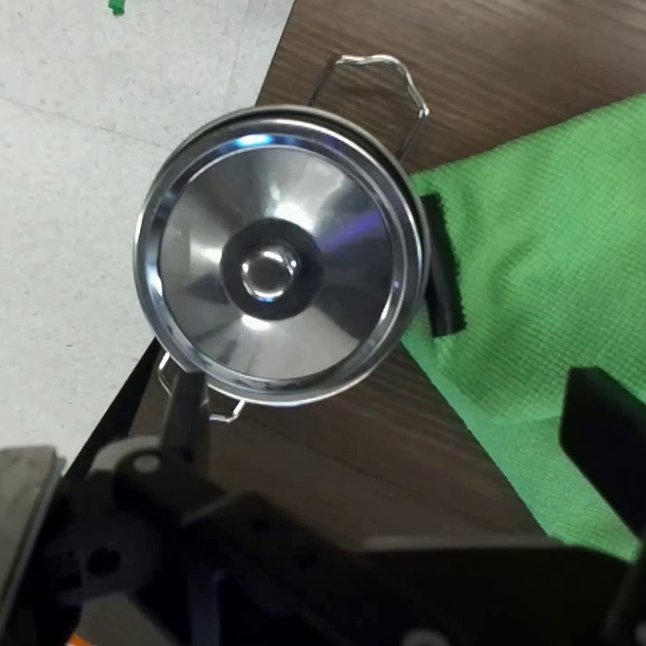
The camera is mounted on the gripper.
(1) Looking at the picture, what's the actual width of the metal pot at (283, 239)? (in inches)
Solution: Around 4 inches.
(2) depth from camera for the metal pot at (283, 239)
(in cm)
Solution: Around 22 centimeters.
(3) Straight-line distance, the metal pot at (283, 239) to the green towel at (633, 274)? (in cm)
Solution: Around 12 centimeters.
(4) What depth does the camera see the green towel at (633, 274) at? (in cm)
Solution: Around 22 centimeters.
